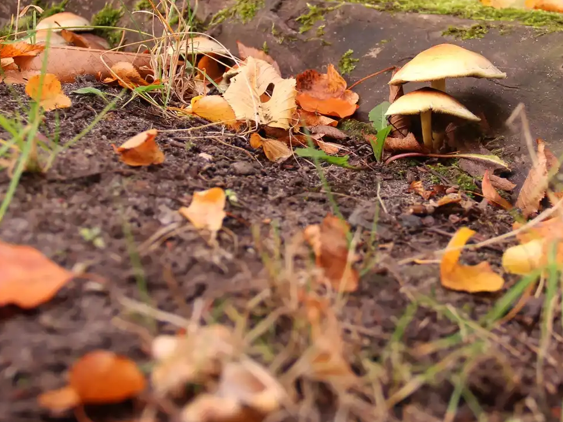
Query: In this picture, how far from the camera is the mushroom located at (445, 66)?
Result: about 32.6 cm
